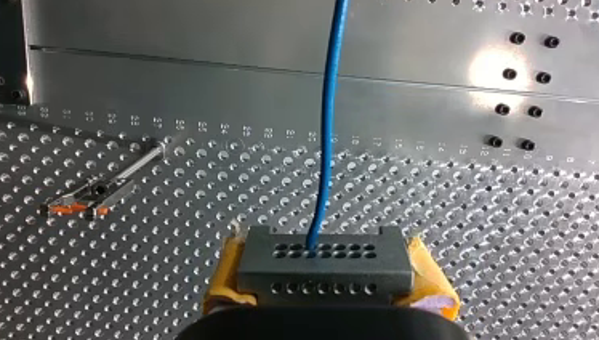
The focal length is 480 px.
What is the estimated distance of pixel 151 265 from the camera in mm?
480

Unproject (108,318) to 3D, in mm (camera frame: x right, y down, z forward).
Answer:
(-195, 152, 498)

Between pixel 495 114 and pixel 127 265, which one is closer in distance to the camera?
pixel 495 114

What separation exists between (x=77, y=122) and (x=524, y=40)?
39.8 centimetres

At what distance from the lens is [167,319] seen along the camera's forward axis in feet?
1.631

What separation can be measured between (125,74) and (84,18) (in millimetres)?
55

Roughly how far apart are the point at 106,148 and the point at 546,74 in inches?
15.62

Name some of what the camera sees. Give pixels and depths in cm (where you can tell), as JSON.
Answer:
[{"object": "blue cable", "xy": [329, 125]}, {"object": "orange-tipped clip", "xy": [96, 196], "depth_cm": 31.7}, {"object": "grey connector", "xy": [325, 259]}]

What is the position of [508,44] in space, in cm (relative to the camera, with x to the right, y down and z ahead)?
(18.0, -10.8, 41.3)

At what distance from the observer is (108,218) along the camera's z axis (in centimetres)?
46.9

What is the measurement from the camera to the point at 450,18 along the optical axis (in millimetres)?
409

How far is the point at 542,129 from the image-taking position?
0.432m

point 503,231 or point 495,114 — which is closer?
point 495,114

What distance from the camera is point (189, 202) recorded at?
0.463m

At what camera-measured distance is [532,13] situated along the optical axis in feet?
1.333

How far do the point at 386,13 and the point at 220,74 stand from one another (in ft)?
0.499

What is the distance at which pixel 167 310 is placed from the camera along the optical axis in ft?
1.625

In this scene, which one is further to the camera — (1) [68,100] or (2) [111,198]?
(1) [68,100]
